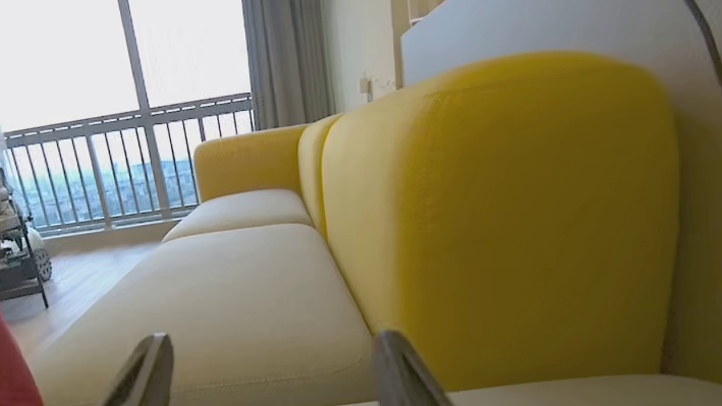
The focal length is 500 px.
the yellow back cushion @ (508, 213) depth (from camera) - 59.1 cm
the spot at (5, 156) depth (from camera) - 365.4 cm
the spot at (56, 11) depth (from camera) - 371.6 cm
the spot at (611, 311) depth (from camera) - 61.7 cm
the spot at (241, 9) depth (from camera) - 374.5 cm
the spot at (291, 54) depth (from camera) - 376.2 cm
